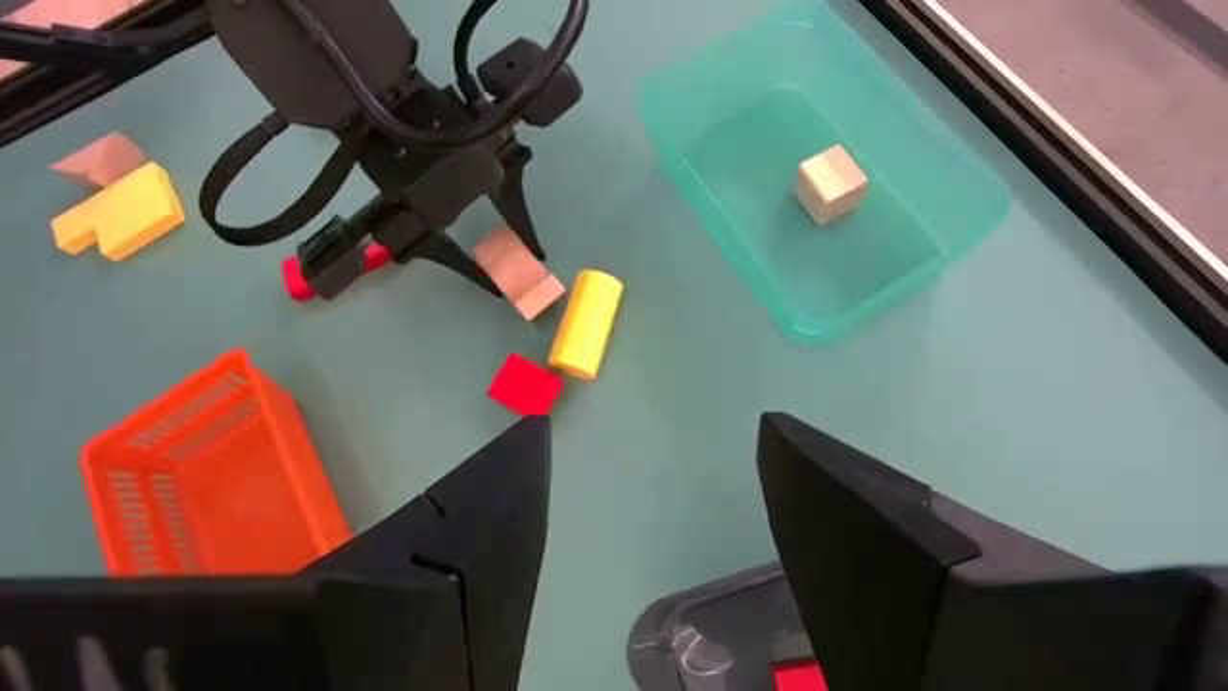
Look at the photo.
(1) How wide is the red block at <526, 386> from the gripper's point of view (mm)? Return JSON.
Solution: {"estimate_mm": 39}
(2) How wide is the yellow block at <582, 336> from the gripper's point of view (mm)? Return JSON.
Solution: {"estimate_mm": 28}
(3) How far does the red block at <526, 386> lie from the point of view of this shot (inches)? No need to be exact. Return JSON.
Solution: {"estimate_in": 15}
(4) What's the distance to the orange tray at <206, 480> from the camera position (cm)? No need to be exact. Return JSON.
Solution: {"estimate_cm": 40}
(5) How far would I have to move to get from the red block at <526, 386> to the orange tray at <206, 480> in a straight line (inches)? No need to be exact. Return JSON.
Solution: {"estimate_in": 9}
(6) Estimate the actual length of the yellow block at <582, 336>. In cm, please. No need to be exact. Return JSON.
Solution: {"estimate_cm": 6}
